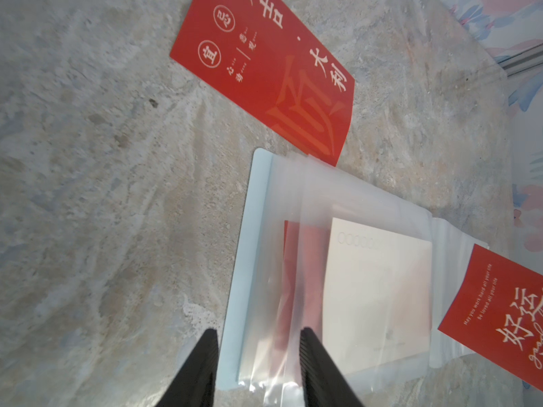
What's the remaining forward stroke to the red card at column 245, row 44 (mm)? 116
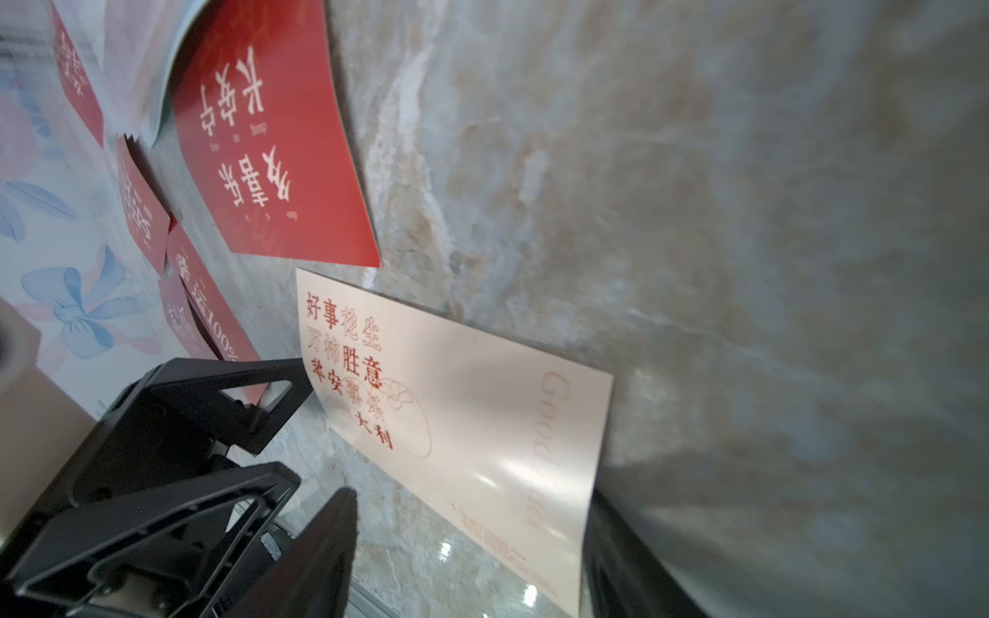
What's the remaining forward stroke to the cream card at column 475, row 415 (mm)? 25
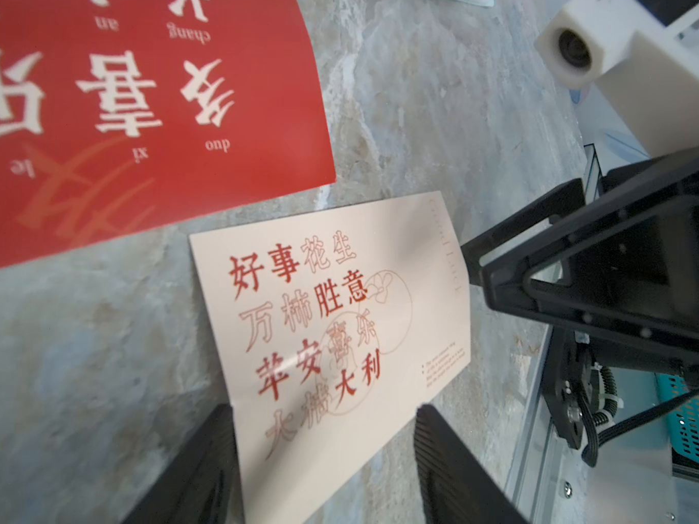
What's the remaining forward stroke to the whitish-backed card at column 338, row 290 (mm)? 45
